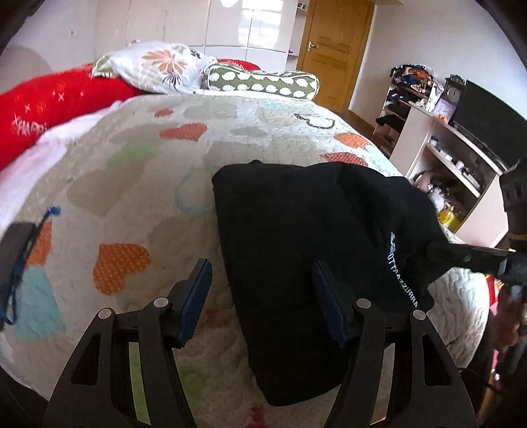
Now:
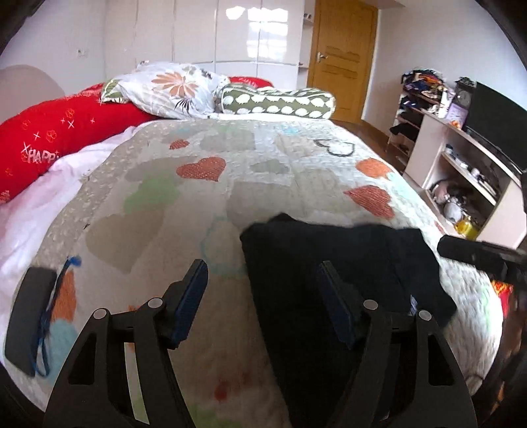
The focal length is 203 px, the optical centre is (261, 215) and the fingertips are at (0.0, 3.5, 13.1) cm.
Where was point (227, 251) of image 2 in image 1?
[199, 195]
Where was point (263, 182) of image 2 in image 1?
[241, 143]
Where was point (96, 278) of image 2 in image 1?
[72, 224]
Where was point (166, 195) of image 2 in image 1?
[147, 153]
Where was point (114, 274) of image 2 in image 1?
[90, 219]
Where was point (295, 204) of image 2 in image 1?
[270, 160]
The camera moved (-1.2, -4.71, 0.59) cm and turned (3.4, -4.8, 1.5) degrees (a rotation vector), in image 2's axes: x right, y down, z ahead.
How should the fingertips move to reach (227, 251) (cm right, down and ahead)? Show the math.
In image 1: (199, 195)
Lens distortion: small
Without the rotation = (199, 195) rotated by (-3.4, 4.8, -1.5) degrees = (217, 209)
Parallax in y = 209 - 251 = -42 px
Pixels from centre = 209 - 215 = -6 px
Depth = (focal length · move down - pixels from centre · move ahead) / parallax = (203 · (-4.71) - (-6) · 0.59) / (-42) = (-956.13 - (-3.54)) / (-42) = -952.59 / (-42) = 22.7 cm
Right of the camera = (x - centre x) · depth / focal length = (227 - 261) · 22.7 / 203 = -3.8 cm
Down from the camera = (y - centre y) · depth / focal length = (251 - 215) · 22.7 / 203 = 4.0 cm
Offset = (right, down, depth) - fingertips = (-3.8, 4.0, 22.7) - (0.0, 3.5, 13.1) = (-3.8, 0.5, 9.6) cm
Would closing now pinch that exact spot? no
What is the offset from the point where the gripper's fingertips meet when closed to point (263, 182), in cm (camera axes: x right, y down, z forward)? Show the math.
In image 1: (241, 143)
Lens distortion: too large to triangulate
Depth by eye ≈ 32.3 cm
Right of the camera = (x - centre x) · depth / focal length = (263 - 261) · 32.3 / 203 = 0.3 cm
Down from the camera = (y - centre y) · depth / focal length = (182 - 215) · 32.3 / 203 = -5.3 cm
Offset = (right, down, depth) - fingertips = (0.3, -5.3, 32.3) - (0.0, 3.5, 13.1) = (0.3, -8.8, 19.2) cm
Would closing now pinch that exact spot? no
